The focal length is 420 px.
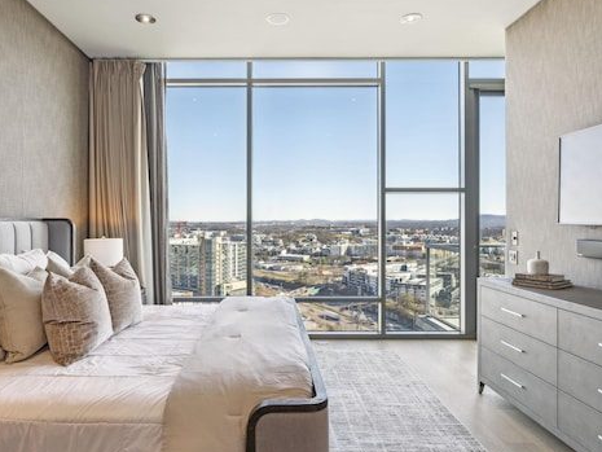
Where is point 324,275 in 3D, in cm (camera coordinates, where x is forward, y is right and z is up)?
(444, 23, -51)

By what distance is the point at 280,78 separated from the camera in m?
4.28

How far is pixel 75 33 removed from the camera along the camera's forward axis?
3.28 meters

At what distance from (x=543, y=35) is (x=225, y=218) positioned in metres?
2.97

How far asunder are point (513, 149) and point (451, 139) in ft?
3.57

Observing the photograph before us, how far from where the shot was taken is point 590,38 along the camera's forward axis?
2658 millimetres

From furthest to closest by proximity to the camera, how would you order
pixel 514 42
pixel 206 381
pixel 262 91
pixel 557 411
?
pixel 262 91, pixel 514 42, pixel 557 411, pixel 206 381

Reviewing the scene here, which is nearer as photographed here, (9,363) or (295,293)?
(9,363)

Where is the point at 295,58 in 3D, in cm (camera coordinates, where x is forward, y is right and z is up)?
(390, -6, 153)

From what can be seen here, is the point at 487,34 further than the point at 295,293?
No

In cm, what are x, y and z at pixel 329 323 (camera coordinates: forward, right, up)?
(441, 28, -100)

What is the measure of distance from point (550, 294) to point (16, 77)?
3552 millimetres

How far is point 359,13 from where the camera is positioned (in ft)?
10.3

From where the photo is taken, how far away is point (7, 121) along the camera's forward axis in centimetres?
260

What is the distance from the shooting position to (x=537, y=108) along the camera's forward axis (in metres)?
3.12

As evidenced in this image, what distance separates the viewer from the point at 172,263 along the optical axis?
4220mm

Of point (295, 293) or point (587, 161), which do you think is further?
point (295, 293)

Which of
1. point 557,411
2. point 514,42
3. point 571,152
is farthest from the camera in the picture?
point 514,42

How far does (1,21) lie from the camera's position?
8.32 ft

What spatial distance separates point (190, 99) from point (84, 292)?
2.85m

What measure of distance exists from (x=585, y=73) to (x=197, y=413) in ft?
9.41

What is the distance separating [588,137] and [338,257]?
2.38 m

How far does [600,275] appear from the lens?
2.61 metres
